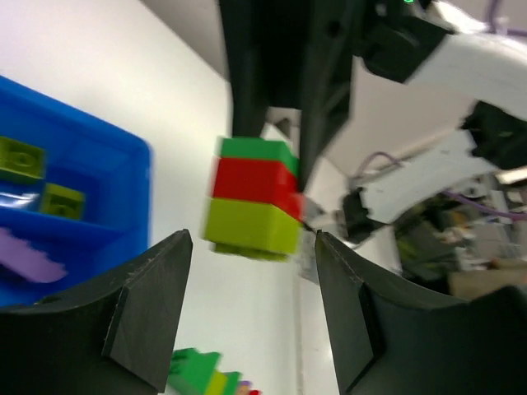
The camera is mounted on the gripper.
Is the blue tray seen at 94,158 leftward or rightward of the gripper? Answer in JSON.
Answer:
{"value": "left"}
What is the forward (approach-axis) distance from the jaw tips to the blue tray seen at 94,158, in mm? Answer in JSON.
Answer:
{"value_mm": 156}
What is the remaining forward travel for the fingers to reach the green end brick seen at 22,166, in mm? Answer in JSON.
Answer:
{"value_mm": 120}
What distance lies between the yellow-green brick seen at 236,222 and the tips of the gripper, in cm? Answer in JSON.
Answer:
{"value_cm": 1.5}
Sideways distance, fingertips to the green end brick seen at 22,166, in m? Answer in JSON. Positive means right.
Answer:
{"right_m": -0.205}
